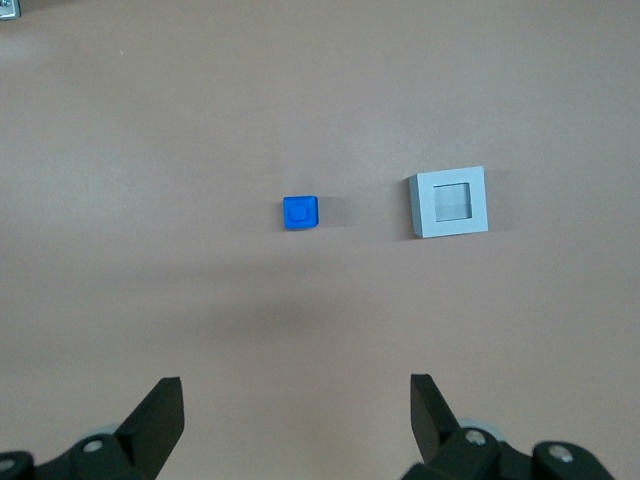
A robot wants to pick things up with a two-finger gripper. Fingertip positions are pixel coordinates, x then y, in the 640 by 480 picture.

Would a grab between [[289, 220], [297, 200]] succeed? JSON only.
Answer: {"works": false, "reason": "too_narrow"}

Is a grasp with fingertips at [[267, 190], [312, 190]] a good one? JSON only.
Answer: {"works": false, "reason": "slips"}

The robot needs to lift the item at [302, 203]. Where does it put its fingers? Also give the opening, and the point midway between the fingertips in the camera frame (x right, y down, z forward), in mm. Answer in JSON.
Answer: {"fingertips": [[279, 212], [324, 211]], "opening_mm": 68, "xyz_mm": [-33, -43, 582]}

